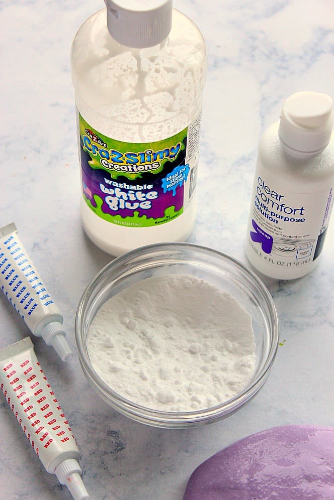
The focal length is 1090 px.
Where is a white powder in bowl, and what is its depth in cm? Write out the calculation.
Position in the image: (173, 344)
Endpoints: (88, 336), (254, 351)
Apparent span = sqrt((254 - 88)^2 + (351 - 336)^2) = 167 px
Physical span: about 9.5 cm
Distance from the camera = focal length * physical span / apparent span = 1090 * 9.5 / 167 = 62.0 cm
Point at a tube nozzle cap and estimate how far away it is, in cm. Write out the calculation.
Position in the image: (57, 340)
Endpoints: (48, 325), (69, 359)
Apparent span = sqrt((69 - 48)^2 + (359 - 325)^2) = 40 px
Physical span: about 2.4 cm
Distance from the camera = focal length * physical span / apparent span = 1090 * 2.4 / 40 = 65.4 cm
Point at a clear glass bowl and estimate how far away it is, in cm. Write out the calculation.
Position in the image: (206, 271)
Endpoints: (78, 307), (277, 332)
Apparent span = sqrt((277 - 78)^2 + (332 - 307)^2) = 201 px
Physical span: about 11.8 cm
Distance from the camera = focal length * physical span / apparent span = 1090 * 11.8 / 201 = 64.0 cm
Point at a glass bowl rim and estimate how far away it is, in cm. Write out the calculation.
Position in the image: (160, 414)
Endpoints: (74, 331), (272, 364)
Apparent span = sqrt((272 - 74)^2 + (364 - 331)^2) = 201 px
Physical span: about 10.9 cm
Distance from the camera = focal length * physical span / apparent span = 1090 * 10.9 / 201 = 59.1 cm
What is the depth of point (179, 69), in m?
0.599
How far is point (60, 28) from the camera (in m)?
0.785
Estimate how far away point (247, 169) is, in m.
0.726
